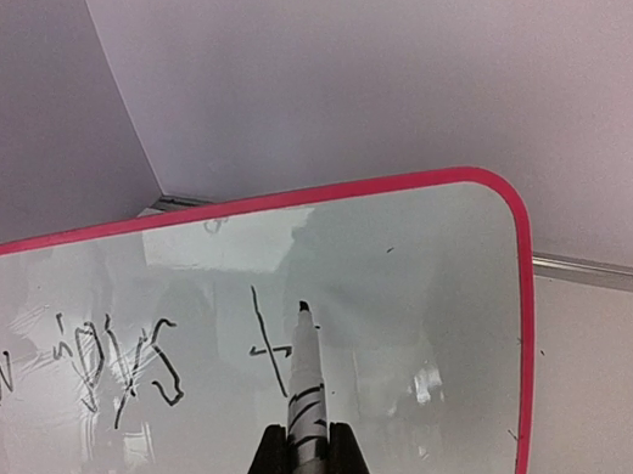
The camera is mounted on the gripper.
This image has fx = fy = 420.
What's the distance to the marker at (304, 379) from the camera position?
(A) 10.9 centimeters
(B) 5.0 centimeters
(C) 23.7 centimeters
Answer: A
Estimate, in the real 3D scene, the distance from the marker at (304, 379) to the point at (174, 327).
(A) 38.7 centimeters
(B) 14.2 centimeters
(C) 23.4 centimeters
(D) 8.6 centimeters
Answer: D
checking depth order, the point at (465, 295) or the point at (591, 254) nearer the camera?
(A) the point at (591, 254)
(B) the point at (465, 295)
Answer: B
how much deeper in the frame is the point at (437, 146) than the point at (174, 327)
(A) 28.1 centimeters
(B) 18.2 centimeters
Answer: A
